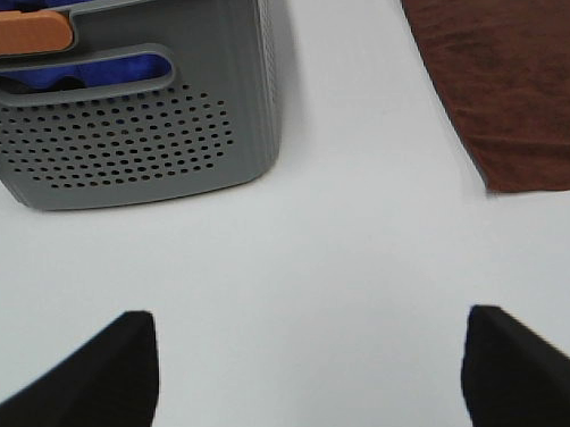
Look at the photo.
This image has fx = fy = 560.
### Should the TCP slide left or right to align with the orange handle @ (9, 33)?
To reach the orange handle @ (9, 33), the hand has to go left.

### Project the fingertip-to-orange handle @ (9, 33) vector onto the approach axis: how long is it?
Projected onto the approach axis, the distance from the fingertips to the orange handle @ (9, 33) comes to 23.6 centimeters.

### in the cam frame, jaws up or down toward the orange handle @ (9, 33)
To face the orange handle @ (9, 33) head-on, the arm should shift in its camera frame up.

